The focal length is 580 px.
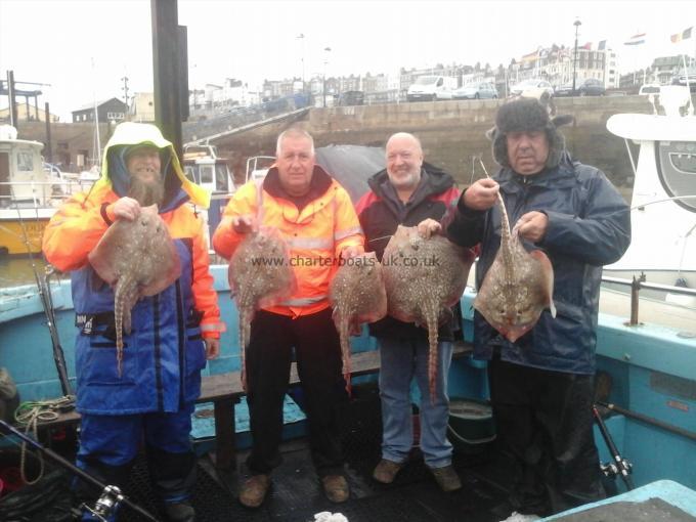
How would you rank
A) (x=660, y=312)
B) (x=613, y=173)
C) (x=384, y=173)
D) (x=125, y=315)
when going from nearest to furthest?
(x=125, y=315)
(x=384, y=173)
(x=660, y=312)
(x=613, y=173)

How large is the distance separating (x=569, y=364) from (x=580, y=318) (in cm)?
25

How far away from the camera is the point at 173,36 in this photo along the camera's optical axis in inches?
162

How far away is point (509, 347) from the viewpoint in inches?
126

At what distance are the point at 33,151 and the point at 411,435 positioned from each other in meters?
19.7

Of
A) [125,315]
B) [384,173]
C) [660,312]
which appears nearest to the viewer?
[125,315]

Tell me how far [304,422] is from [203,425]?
2.71 feet

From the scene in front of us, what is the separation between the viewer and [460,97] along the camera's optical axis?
40938 mm

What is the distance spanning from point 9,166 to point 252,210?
19.1m

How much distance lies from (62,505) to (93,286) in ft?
3.61

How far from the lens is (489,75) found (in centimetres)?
7700

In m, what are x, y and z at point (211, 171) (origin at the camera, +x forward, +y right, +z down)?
(19.97, -4.70, -3.08)

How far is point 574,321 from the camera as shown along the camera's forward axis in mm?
3086

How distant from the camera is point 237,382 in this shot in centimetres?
409

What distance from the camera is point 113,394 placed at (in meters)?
3.05

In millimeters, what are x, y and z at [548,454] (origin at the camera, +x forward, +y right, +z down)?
(3311, 1140, 1105)

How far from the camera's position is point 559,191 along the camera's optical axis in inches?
124

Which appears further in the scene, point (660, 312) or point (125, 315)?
point (660, 312)

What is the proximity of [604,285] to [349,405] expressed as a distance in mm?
3601

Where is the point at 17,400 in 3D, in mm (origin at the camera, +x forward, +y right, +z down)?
(3639, -2067, 875)

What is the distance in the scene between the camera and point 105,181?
3.12 metres

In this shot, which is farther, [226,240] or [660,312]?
[660,312]
